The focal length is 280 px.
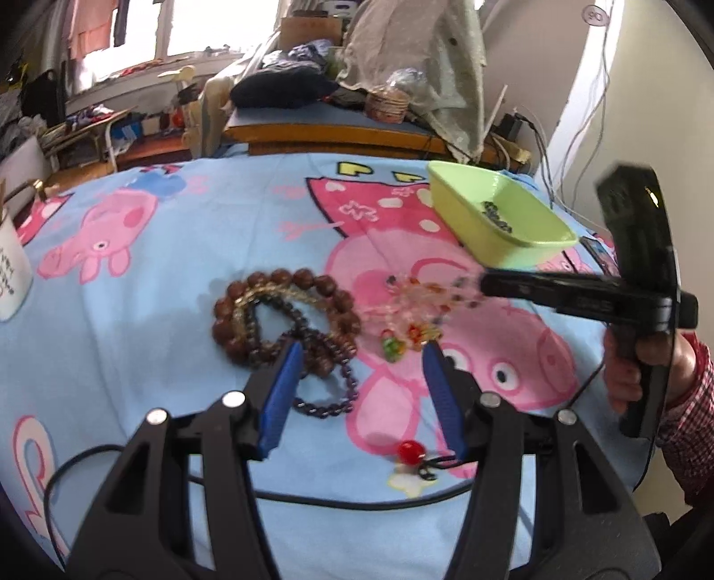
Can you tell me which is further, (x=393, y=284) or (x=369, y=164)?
(x=369, y=164)

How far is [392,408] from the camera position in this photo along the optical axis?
15.1cm

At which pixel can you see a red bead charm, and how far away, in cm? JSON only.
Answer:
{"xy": [413, 453], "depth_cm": 12.5}

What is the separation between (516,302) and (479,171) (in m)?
0.21

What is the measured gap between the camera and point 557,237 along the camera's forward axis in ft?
0.97

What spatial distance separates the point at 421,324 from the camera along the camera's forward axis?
0.641 ft

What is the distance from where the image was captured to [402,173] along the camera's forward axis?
1.316ft

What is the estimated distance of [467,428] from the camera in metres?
0.07

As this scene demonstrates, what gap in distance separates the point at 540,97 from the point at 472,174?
0.45 m

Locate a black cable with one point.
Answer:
(313, 500)

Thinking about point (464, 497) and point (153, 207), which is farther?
point (153, 207)

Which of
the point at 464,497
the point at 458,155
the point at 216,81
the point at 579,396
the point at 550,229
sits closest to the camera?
the point at 464,497

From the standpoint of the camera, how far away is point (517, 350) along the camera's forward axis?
7.74 inches

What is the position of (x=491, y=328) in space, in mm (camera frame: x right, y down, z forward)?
(108, 39, 209)

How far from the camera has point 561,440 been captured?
0.05 meters

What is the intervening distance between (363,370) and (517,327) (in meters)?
0.15

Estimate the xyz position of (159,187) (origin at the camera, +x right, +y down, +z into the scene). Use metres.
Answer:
(-0.254, -0.119, 0.262)

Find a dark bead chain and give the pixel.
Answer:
(496, 214)

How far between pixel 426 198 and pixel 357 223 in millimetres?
128

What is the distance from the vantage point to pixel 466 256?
0.27 metres
